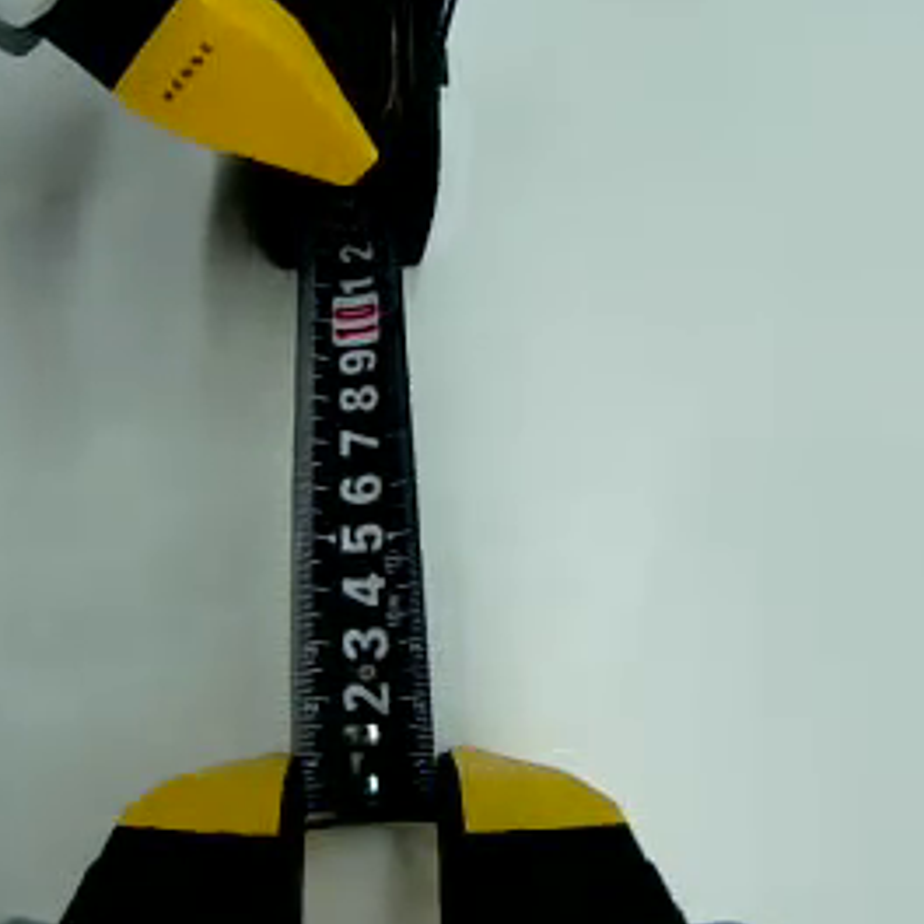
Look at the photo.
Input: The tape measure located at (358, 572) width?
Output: 2.2 centimetres
